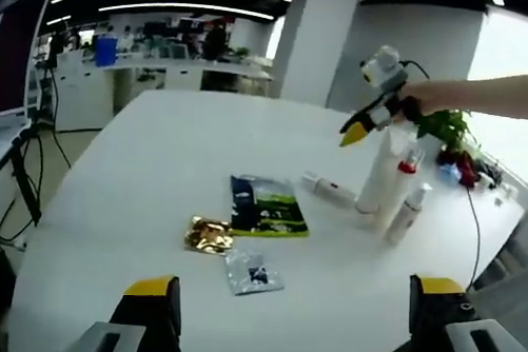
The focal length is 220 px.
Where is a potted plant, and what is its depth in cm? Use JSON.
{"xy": [446, 124], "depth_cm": 81.6}
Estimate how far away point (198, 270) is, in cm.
23.4
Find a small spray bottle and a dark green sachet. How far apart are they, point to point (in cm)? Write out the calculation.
Small spray bottle: pixel (407, 214), depth ≈ 32.6 cm
Dark green sachet: pixel (265, 209), depth ≈ 36.0 cm
Gap in the image plane ≈ 23.2 cm
Depth gap = 36.0 - 32.6 = 3.4 cm
Distance = √(gap in the image plane² + depth gap²) = √(23.2² + 3.4²) = 23.4 cm
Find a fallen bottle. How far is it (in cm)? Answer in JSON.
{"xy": [327, 188], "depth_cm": 42.4}
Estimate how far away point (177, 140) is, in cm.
48.9
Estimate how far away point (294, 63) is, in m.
2.514
